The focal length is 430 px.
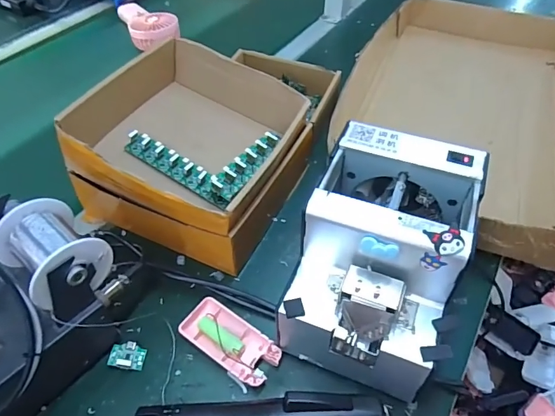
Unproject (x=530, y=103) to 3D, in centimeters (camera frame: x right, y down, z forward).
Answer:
(38.8, -16.1, 65.3)

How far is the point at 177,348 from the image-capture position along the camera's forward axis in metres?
0.400

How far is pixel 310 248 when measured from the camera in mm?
376

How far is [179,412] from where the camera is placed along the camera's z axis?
1.099 feet

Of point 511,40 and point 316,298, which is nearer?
point 316,298

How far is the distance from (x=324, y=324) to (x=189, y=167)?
0.232 metres

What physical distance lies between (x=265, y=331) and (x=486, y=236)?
0.252 metres

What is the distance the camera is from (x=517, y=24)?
2.408ft

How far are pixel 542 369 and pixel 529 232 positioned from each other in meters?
0.384

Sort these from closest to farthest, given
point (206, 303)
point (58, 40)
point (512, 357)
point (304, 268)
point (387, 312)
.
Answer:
1. point (387, 312)
2. point (304, 268)
3. point (206, 303)
4. point (512, 357)
5. point (58, 40)

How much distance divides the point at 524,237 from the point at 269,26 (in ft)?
2.166

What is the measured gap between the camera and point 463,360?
0.404m

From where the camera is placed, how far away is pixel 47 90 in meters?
0.803

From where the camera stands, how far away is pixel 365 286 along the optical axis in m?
0.332

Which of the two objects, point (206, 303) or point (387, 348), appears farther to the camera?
point (206, 303)

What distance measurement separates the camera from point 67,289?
0.324m

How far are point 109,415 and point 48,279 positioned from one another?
14.0 cm

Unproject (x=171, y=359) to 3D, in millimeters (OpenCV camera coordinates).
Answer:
(-97, 140, 394)

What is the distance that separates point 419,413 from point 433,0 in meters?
0.701

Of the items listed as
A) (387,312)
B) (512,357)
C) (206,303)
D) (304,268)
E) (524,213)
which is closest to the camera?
(387,312)

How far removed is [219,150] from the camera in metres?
0.527

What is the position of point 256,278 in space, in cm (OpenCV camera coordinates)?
(-2.2, 7.5, 45.3)

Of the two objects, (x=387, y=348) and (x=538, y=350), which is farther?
(x=538, y=350)
